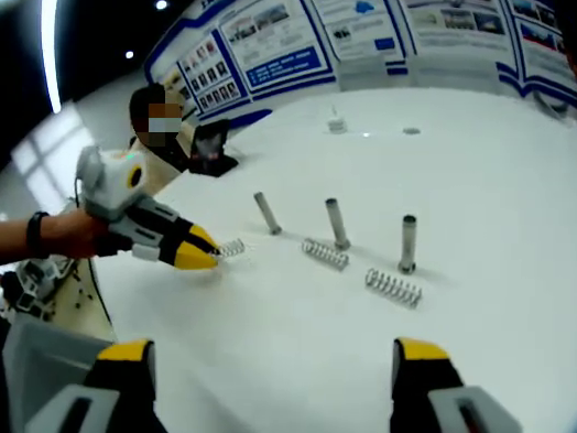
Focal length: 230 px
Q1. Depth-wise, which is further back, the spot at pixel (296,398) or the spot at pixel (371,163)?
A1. The spot at pixel (371,163)

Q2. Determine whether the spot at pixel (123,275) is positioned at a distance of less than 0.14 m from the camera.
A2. No

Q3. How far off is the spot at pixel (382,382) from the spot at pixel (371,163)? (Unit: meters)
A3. 0.317 m

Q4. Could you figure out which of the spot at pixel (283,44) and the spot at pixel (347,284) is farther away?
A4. The spot at pixel (283,44)

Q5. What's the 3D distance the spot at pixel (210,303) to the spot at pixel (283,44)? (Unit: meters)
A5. 2.580 m

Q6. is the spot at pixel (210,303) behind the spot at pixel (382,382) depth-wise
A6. Yes

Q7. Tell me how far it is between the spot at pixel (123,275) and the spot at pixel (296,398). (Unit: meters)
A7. 0.386 m

